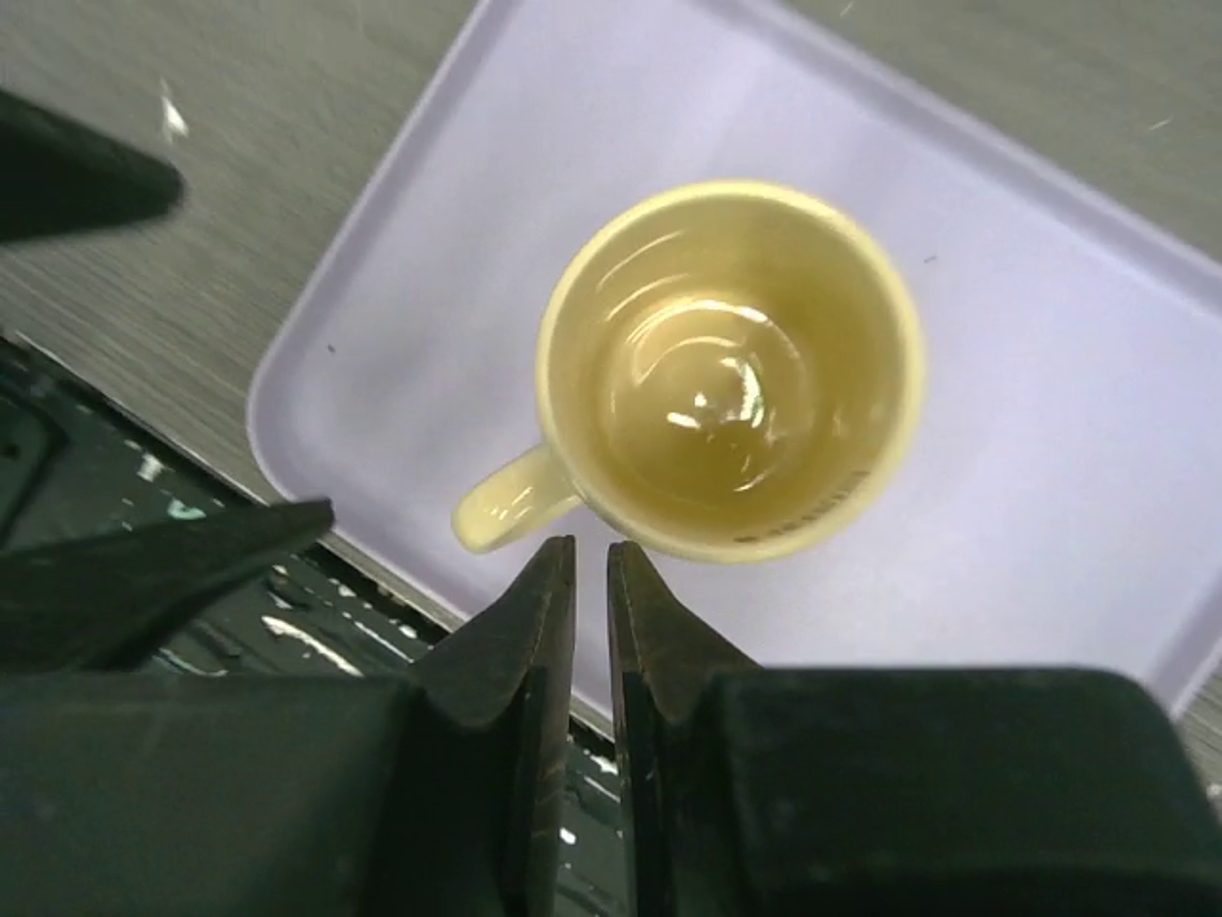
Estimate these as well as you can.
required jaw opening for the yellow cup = 80mm.
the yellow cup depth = 215mm.
